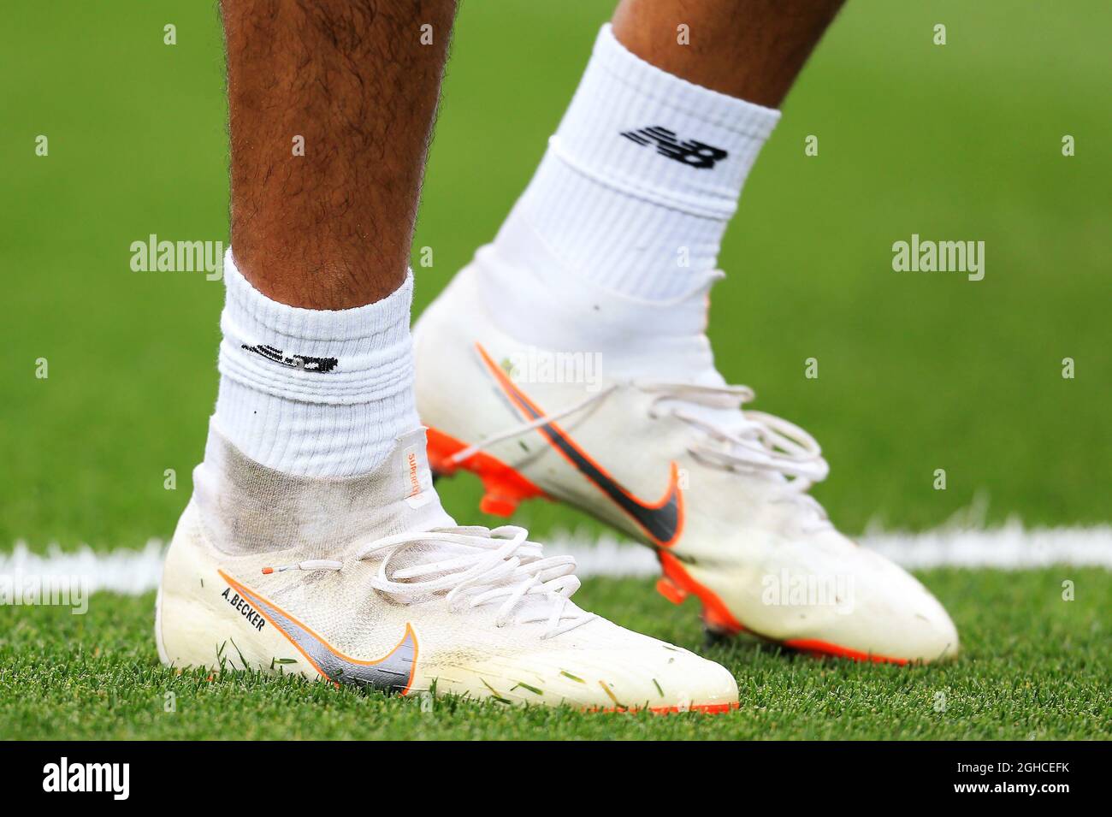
Check whether the white sock located at column 640, row 178 measures more than 61 mm from side to side. Yes or no? Yes
I'd like the real length of the sock cuff located at column 659, row 133, please. Measure in mm. 106
Next: overall length of the white football boot located at column 396, row 594. Measure in mm. 283
Longest side of the grey nike swoosh located at column 333, row 660 — how long (mm)? 107
